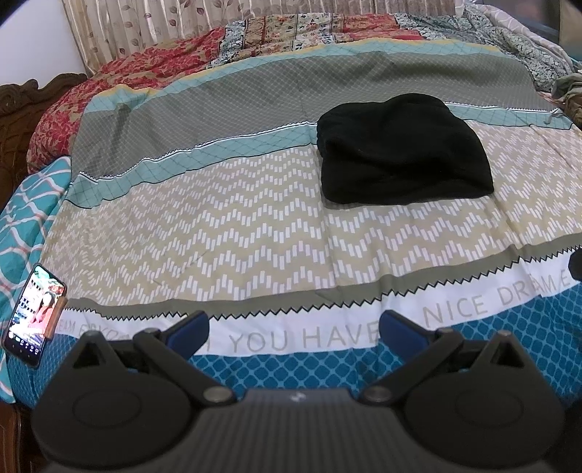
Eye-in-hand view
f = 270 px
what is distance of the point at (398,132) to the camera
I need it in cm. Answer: 26.8 cm
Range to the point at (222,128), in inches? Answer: 20.5 in
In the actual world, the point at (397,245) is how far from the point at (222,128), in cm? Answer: 45.2 cm
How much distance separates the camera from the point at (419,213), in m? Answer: 0.269 m
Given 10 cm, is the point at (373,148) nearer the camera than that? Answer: no
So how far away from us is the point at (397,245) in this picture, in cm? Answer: 25.1 cm
